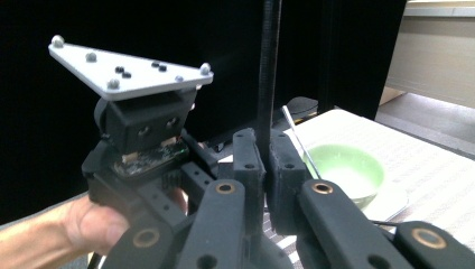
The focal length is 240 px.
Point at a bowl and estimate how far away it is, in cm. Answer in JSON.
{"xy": [348, 167], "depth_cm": 38.4}
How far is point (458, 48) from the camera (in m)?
1.213
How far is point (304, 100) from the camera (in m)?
1.748
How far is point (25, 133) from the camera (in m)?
0.940
